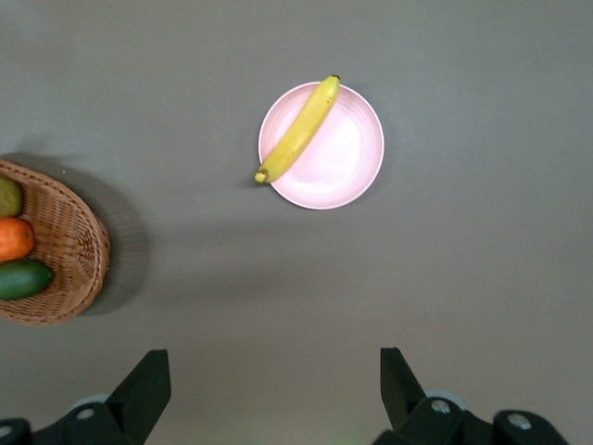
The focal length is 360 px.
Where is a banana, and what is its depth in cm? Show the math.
Pixel: (298, 131)
Edge pixels: (265, 183), (339, 77)
Size in the image = sqrt((339 - 265)^2 + (183 - 77)^2) = 129 px
Actual size: about 19.1 cm
Depth = focal length * actual size / size in the image = 360 * 19.1 / 129 = 53.3 cm
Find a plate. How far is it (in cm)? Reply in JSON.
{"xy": [347, 162], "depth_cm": 57.8}
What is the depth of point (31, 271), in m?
0.58
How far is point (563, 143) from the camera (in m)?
0.57
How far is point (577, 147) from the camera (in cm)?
57.2
